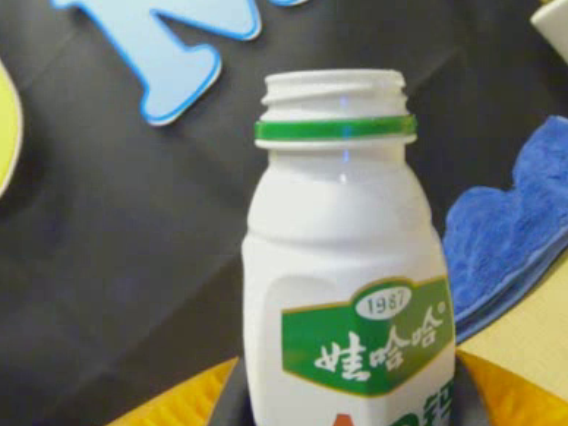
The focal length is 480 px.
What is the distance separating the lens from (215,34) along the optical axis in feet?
1.758

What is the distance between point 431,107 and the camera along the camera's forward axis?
1.736 feet

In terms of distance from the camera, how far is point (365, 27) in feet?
1.713

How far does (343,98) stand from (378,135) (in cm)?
1.2

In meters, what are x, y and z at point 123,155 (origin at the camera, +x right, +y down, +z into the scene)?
(-0.206, -0.077, 0.569)

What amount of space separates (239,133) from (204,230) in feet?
0.460

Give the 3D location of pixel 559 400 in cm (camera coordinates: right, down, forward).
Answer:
(7.1, 6.1, 10.1)

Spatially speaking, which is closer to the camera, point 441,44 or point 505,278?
point 505,278

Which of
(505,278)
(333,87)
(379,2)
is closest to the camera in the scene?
(333,87)

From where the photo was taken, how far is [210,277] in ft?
1.897

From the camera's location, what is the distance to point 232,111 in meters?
0.546

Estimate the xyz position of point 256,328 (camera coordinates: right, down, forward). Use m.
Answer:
(-0.007, 0.032, 0.111)

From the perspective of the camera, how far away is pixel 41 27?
0.563 meters

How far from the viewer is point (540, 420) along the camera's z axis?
94mm

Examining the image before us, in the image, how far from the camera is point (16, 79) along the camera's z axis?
1.883 feet

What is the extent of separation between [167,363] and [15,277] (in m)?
0.260

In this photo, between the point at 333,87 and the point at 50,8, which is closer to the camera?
the point at 333,87

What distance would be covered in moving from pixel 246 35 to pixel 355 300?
0.509 m

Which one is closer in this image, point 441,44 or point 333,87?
point 333,87

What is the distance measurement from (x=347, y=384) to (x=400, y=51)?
0.514 m

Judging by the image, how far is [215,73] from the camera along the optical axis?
1.768ft

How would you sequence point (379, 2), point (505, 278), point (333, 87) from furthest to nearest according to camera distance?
1. point (379, 2)
2. point (505, 278)
3. point (333, 87)

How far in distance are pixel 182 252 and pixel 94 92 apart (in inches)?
10.30
